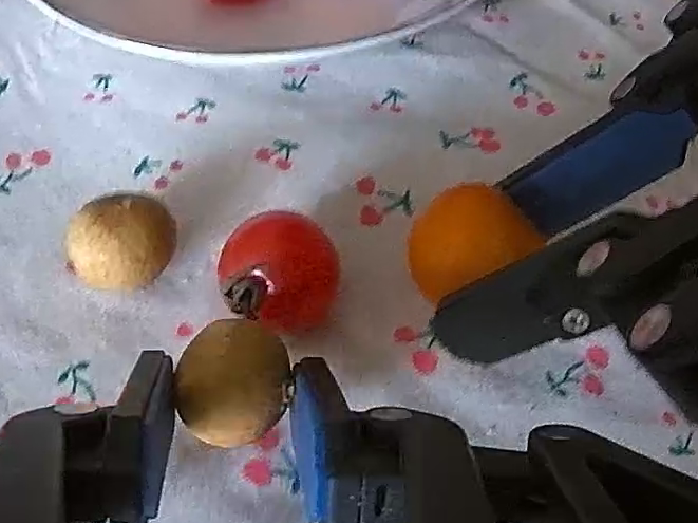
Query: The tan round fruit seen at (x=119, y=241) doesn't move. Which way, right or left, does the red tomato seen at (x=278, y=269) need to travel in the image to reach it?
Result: left
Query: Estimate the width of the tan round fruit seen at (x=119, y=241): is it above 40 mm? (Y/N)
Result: N
